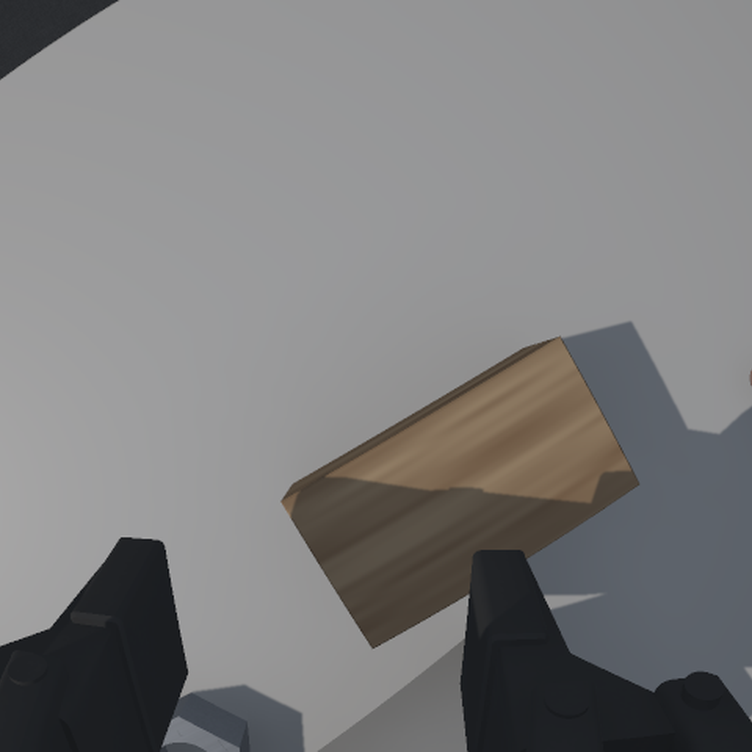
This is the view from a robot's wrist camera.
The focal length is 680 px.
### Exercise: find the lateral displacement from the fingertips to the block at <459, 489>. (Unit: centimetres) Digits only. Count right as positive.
2.3

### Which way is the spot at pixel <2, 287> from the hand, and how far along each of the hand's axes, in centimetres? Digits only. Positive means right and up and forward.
-8.3, 3.8, 6.3

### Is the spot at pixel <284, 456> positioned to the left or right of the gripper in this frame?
left

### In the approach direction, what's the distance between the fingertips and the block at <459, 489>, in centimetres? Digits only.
3.0

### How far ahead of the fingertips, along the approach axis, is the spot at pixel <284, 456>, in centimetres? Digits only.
5.4

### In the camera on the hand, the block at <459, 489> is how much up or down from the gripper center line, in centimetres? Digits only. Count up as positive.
0.7

